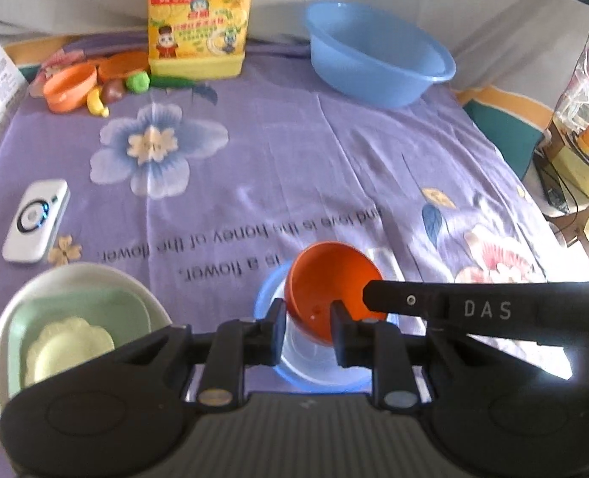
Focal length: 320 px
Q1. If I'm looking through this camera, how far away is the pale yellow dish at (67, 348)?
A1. roughly 7.5 inches

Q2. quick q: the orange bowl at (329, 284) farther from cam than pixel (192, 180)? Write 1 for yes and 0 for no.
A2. 0

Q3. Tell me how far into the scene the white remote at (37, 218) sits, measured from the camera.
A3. roughly 9.4 inches

